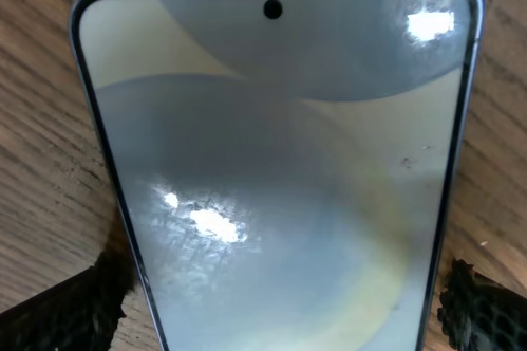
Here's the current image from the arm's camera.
What horizontal-and-vertical displacement aligns the gripper with the phone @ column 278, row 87 (inches)? No need to be exact.
Answer:
Left: 0 inches; up: 2 inches
